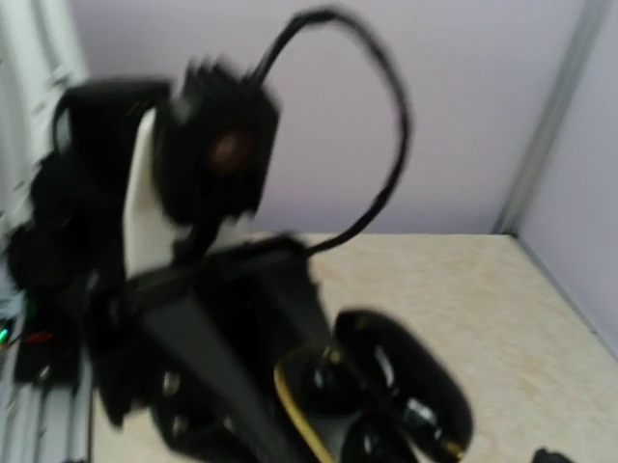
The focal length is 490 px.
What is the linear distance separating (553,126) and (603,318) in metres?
0.342

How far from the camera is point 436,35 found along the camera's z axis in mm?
676

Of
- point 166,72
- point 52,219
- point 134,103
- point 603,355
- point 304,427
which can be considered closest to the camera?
point 304,427

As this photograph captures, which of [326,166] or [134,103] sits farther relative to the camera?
[326,166]

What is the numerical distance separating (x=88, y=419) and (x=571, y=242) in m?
0.777

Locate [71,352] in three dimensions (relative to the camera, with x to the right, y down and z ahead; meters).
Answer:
(-0.249, 0.130, 0.492)

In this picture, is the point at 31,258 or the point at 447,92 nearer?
the point at 31,258

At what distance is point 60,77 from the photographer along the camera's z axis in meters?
0.301

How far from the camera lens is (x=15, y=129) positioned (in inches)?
15.04

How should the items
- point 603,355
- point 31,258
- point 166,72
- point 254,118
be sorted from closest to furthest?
point 254,118 → point 31,258 → point 166,72 → point 603,355

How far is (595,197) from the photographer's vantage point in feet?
2.427

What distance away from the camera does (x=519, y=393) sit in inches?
22.49

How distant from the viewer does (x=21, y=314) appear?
523mm

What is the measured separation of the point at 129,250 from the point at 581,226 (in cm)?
79.5

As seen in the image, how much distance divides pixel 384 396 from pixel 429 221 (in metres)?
0.806

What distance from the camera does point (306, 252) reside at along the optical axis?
0.214 m

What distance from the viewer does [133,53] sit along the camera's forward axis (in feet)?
1.918

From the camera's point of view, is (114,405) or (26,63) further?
(26,63)

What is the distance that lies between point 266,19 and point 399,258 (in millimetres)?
404

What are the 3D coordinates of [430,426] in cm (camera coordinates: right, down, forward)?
(3.1, 4.8, 11.4)

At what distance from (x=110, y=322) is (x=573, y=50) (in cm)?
84.4

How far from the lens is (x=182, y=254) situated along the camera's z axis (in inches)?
7.30

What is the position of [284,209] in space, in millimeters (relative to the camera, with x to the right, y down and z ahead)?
(-32, -36, 796)
